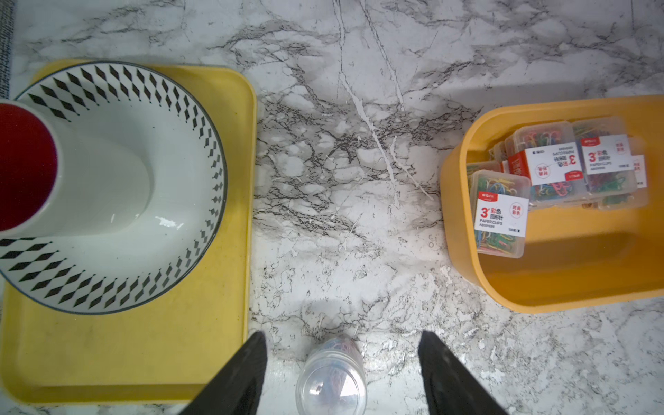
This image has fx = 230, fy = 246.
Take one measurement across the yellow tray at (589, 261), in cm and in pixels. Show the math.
Physical span ≈ 16.2 cm
Edges: (549, 103), (564, 308)
Apparent span = √((564 - 549)² + (308 - 103)²) = 206 px
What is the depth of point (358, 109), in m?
0.252
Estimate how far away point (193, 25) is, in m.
0.246
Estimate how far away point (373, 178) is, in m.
0.249
